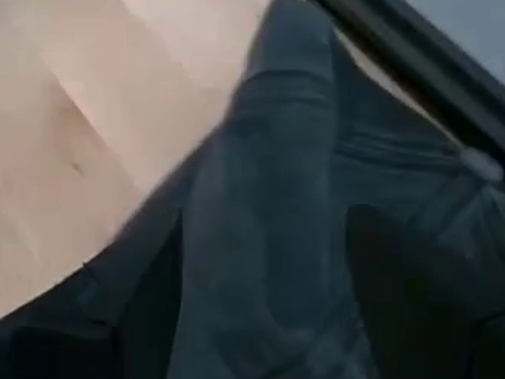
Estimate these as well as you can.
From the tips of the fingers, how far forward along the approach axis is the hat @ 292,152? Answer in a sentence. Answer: Only counting the approach direction, the hat @ 292,152 is forward of the fingertip plane by 4.7 cm.
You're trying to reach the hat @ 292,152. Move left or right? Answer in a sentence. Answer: Compared with the jaws, the hat @ 292,152 is off to the right.
